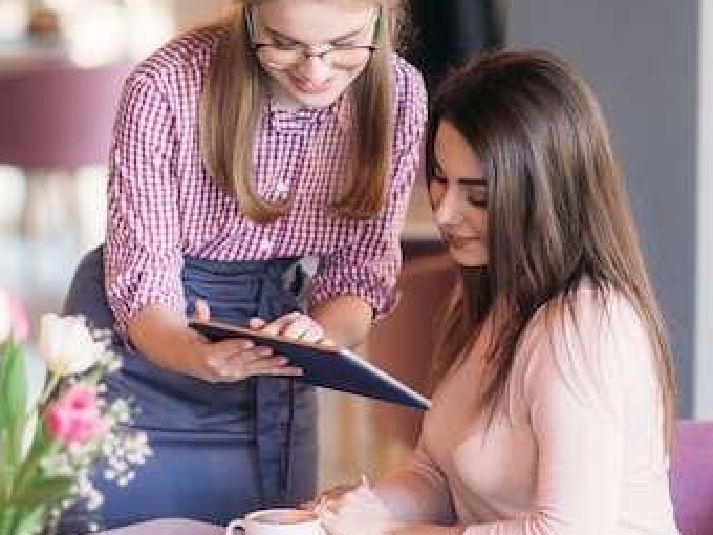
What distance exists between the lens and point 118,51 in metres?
14.2

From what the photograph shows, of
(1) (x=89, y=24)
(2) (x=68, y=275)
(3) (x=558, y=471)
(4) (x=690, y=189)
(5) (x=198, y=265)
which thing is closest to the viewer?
(3) (x=558, y=471)

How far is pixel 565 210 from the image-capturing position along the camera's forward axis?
252 centimetres

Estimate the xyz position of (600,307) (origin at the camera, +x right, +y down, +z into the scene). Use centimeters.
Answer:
(29, 5, 244)

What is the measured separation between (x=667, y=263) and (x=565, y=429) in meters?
1.60

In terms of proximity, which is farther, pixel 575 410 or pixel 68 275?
pixel 68 275

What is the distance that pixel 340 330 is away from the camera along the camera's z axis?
2959mm

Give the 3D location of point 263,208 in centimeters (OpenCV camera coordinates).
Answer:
(-14, -9, 293)

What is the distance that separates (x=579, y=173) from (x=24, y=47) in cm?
832

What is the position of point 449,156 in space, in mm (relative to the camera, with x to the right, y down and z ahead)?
(118, -141, 2564)

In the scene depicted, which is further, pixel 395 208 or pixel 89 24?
pixel 89 24

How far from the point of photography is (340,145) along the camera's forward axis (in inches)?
117

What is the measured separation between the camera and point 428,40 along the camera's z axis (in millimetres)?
7253

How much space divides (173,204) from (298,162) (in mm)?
198

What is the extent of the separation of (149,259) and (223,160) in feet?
0.58

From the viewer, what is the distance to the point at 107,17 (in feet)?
46.9

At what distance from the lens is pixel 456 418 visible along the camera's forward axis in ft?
8.44

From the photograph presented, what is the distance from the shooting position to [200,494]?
120 inches

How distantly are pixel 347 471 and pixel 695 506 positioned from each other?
291cm

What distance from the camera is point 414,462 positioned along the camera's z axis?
2.73m

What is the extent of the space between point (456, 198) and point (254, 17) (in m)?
0.42

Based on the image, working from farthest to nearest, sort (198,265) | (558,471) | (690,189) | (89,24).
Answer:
(89,24)
(690,189)
(198,265)
(558,471)
